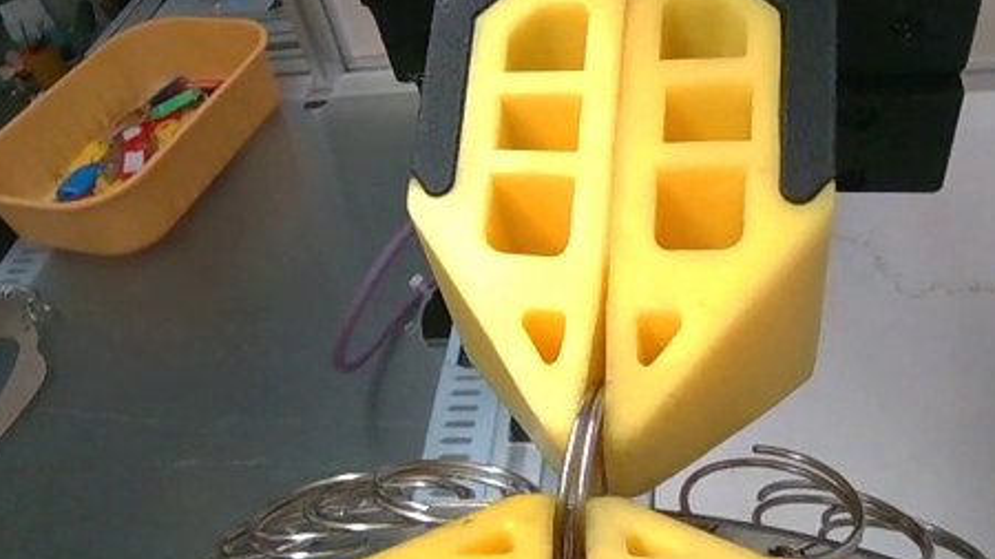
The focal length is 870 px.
The estimated width of the orange bin at pixel [18, 169] is 249 mm.
The orange bin at pixel [18, 169] lies at roughly 680 mm from the camera.
